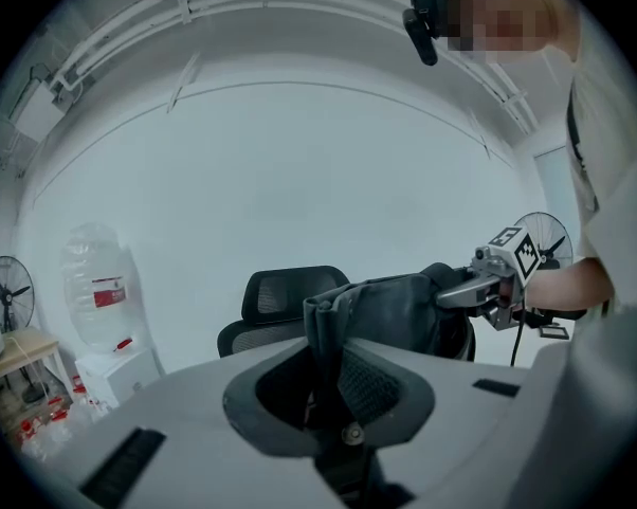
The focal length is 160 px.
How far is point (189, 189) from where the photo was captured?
576 mm

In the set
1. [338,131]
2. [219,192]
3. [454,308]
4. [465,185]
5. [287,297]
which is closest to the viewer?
[454,308]

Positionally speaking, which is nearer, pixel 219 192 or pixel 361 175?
pixel 219 192

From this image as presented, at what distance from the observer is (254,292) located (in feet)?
1.515

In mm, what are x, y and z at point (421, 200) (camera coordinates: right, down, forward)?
(557, -295, 749)

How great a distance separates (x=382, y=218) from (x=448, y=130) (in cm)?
109.9

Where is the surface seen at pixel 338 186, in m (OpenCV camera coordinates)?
(0.086, -0.302, 0.675)

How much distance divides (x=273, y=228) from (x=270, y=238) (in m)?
0.045

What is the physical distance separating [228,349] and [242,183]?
24.72 inches

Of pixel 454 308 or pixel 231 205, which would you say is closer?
pixel 454 308

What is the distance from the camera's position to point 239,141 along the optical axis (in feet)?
2.021

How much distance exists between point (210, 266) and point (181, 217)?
0.260 meters

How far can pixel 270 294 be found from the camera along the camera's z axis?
1.632ft

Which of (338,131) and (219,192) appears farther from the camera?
(338,131)

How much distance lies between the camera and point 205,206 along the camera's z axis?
0.587 metres

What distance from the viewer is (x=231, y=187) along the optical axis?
1.988ft

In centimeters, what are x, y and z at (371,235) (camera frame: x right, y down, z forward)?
(23.8, -8.6, 68.8)

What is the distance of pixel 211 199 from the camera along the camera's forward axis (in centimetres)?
59.1

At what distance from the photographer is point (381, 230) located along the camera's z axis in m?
0.698

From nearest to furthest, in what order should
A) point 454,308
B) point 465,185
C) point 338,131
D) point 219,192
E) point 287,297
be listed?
point 454,308, point 287,297, point 219,192, point 338,131, point 465,185

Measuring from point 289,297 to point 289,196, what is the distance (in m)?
0.407

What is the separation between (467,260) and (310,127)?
1.200 meters

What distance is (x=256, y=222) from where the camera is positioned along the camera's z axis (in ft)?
2.023
